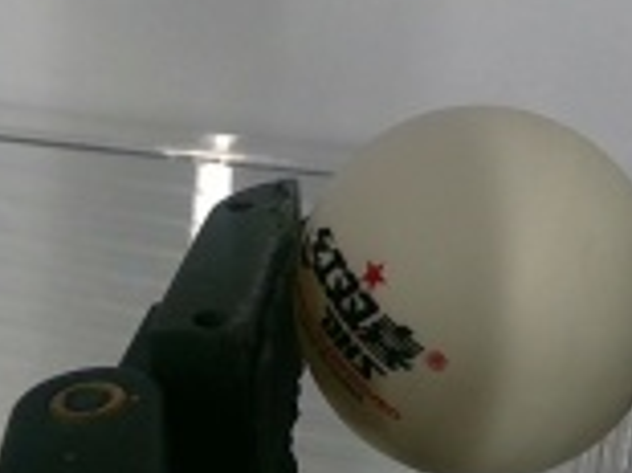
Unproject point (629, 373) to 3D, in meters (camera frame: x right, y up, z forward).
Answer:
(0.027, -0.012, 0.075)

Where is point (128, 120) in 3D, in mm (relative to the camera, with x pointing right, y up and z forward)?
(-57, 36, 276)

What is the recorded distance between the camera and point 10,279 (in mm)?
298

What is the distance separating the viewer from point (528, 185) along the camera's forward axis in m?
0.073

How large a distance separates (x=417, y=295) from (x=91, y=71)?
0.737 ft

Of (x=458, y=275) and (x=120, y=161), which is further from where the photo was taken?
(x=120, y=161)

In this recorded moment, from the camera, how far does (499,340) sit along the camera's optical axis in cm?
7.0

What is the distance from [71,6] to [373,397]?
0.228 metres

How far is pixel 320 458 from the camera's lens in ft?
0.933

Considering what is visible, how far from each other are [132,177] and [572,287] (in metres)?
0.223

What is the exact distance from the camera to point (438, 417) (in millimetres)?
73

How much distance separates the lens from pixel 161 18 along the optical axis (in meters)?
0.266

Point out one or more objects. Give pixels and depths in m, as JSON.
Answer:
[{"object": "white ping-pong ball", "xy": [479, 287], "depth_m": 0.070}]

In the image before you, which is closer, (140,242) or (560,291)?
(560,291)

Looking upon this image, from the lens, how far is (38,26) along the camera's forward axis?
27.6 centimetres

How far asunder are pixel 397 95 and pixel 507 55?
3.3 centimetres

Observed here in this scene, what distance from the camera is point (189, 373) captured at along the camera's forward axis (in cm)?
6.6
